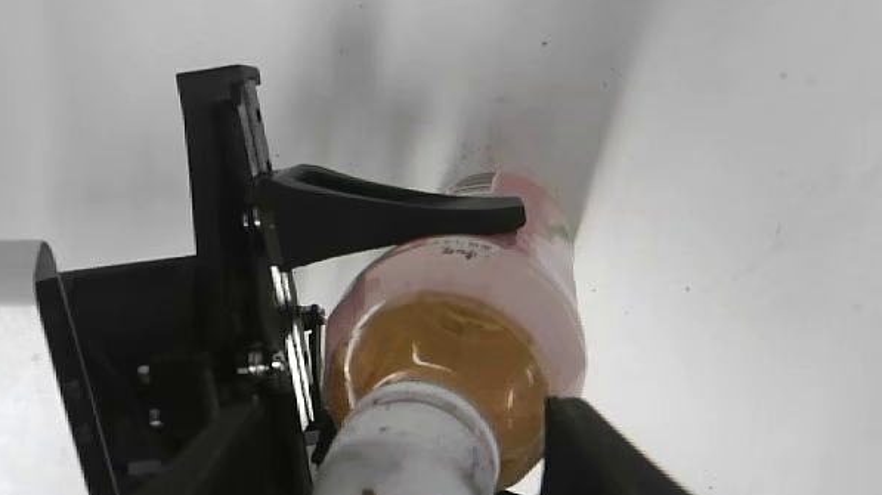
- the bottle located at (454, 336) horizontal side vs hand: right
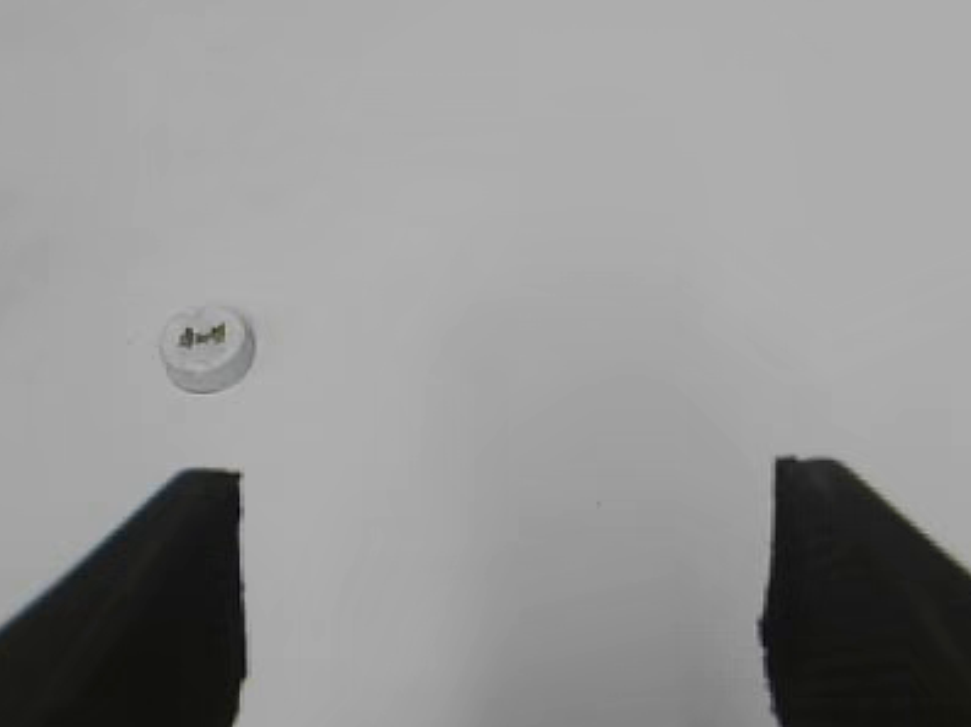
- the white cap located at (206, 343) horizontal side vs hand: left
